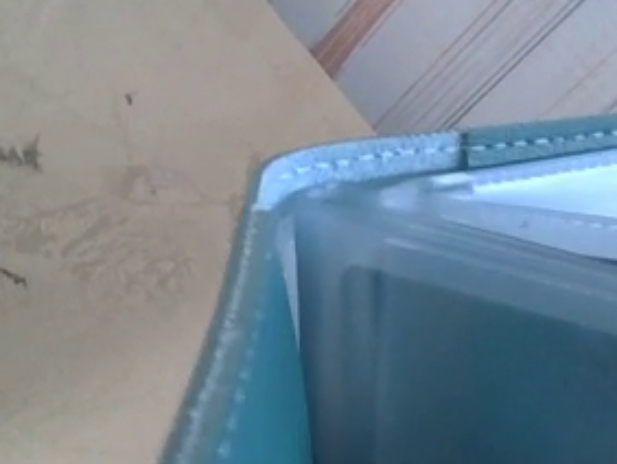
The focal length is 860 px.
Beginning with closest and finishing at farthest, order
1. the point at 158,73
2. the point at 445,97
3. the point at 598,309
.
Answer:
the point at 598,309 < the point at 158,73 < the point at 445,97

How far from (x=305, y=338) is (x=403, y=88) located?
0.650 m

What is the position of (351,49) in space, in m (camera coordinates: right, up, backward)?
(0.038, 0.155, -0.749)

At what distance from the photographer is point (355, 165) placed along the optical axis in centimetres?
10.6

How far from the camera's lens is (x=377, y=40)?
735mm

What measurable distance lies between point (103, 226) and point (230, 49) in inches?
9.01

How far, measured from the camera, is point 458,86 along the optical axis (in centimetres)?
70.8

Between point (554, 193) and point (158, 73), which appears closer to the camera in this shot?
point (554, 193)

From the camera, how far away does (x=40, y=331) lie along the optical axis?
368 millimetres

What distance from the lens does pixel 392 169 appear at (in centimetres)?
10.8

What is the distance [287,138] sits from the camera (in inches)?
23.25

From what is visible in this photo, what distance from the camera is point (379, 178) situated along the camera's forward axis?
0.349 feet

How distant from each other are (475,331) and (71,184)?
14.54 inches

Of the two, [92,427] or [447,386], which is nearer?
[447,386]

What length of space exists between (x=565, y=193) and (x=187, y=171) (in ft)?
1.310

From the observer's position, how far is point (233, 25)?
2.098ft

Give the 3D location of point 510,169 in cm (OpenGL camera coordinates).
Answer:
(2.7, 0.8, -11.2)

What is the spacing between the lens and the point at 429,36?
711 millimetres

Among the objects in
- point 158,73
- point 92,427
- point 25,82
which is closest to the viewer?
point 92,427

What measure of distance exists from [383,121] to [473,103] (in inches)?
3.26

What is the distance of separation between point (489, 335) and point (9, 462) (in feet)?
0.898

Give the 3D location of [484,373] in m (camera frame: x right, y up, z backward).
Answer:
(0.020, -0.016, -0.095)

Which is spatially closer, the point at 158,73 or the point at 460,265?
the point at 460,265
